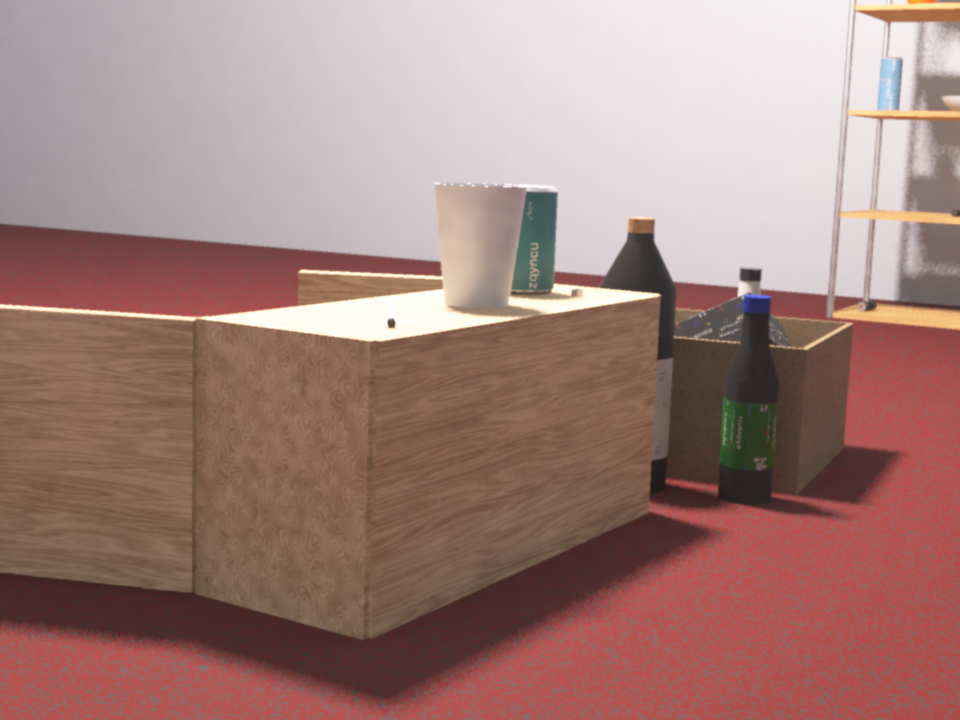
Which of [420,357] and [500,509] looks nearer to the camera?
[420,357]

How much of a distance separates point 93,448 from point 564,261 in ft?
10.87

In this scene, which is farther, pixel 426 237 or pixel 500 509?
pixel 426 237

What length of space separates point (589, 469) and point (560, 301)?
0.17 metres

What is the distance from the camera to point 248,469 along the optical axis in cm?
113.4

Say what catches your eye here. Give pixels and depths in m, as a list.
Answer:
- cup (478, 241): 1.276 m

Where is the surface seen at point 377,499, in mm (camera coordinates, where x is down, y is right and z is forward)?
(108, -79, 1076)

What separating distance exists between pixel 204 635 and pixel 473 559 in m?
0.25

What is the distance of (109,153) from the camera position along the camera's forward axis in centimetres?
538.3

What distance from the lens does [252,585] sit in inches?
45.09

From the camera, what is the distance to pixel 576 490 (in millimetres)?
1354

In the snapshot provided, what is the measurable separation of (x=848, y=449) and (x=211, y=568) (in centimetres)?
100.6

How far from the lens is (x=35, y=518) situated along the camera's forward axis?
3.929 feet

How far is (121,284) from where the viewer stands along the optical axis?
3.59 m

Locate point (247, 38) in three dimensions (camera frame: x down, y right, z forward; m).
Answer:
(-1.151, -0.832, 4.970)

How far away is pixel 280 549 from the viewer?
1124mm

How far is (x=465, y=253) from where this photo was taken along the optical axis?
1281mm

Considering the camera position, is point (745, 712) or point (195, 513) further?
point (195, 513)
